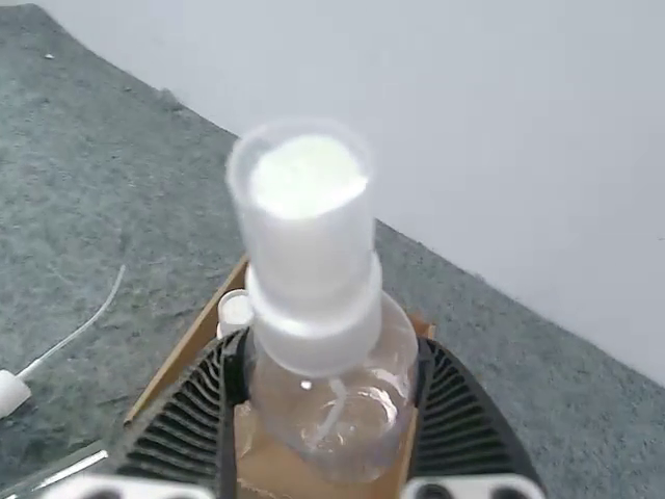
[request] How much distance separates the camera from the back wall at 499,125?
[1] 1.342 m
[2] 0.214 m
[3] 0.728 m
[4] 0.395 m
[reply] 4
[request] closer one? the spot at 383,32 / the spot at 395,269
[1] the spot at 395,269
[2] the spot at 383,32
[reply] 2
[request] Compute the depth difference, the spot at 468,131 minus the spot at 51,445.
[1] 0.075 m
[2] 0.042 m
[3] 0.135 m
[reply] 3
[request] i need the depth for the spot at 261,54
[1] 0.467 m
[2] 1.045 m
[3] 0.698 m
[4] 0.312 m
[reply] 1
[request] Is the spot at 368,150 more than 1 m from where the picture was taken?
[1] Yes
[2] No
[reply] 2
